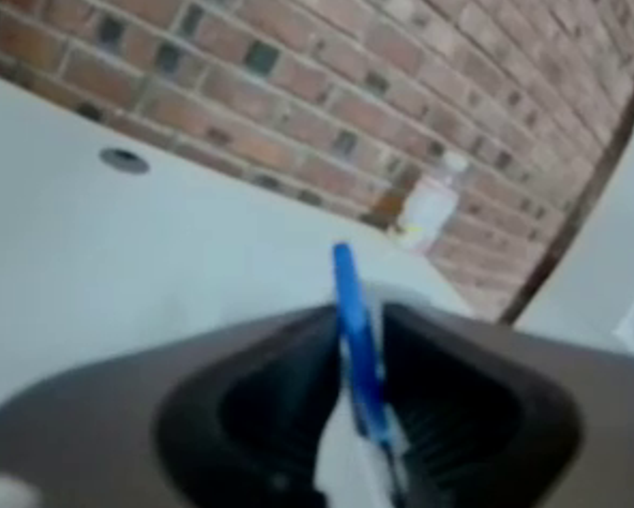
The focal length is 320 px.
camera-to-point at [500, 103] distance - 50.9 cm.
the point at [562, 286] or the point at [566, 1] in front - The point at [566, 1].
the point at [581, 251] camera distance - 74.2 cm.
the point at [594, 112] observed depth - 59.9 cm.
